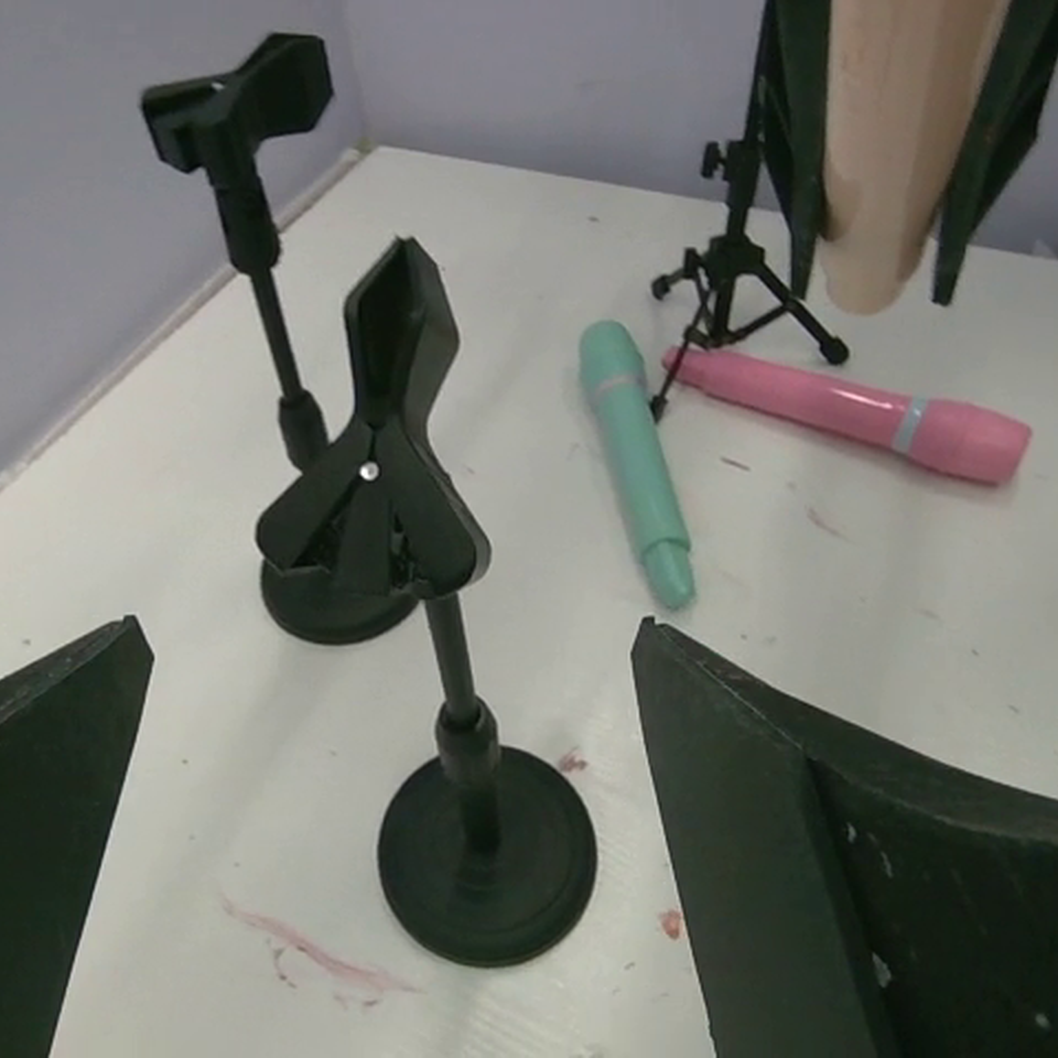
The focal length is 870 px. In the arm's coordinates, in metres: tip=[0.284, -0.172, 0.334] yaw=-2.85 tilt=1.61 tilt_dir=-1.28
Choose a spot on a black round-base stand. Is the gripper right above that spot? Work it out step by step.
Black round-base stand: at (309, 611)
Where the gripper would land: (514, 1053)
Gap right in the image ≈ -0.108 m
Gap up in the image ≈ 0.238 m
Image right, in the arm's axes = (cos(yaw), sin(yaw)) = (cos(-2.85), sin(-2.85)) = (-0.958, -0.287)
Image up, in the arm's axes = (-sin(yaw), cos(yaw)) = (0.287, -0.958)
Move = gap right × image right + gap up × image up = -0.108 × (-0.958, -0.287) + 0.238 × (0.287, -0.958) = (0.172, -0.197) m
Target = tip + move = (0.284, -0.172) + (0.172, -0.197) = (0.456, -0.369) m
Distance to move = √(0.172² + (-0.197)²) = 0.262 m
Lined up (within 0.02 m)? 0.262 ≥ 0.02, so no
